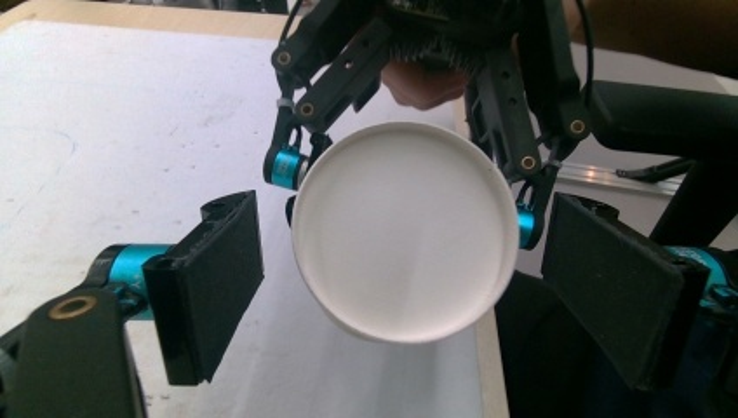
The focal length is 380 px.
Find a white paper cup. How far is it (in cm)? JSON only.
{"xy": [406, 232], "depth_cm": 8.9}
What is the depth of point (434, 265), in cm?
8.7
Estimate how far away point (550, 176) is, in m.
0.142
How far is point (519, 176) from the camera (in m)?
0.140
